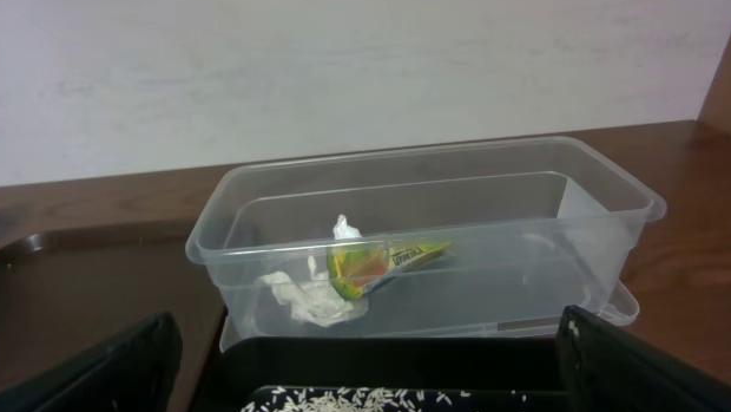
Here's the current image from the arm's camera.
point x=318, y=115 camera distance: 59.2 cm.
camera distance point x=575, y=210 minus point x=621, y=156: -18.8 cm.
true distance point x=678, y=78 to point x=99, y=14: 84.9 cm.
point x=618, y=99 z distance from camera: 60.1 cm.
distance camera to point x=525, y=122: 61.3 cm.
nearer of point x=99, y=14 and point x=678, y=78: Point x=99, y=14.
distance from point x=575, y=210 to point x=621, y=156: 26.3 cm.
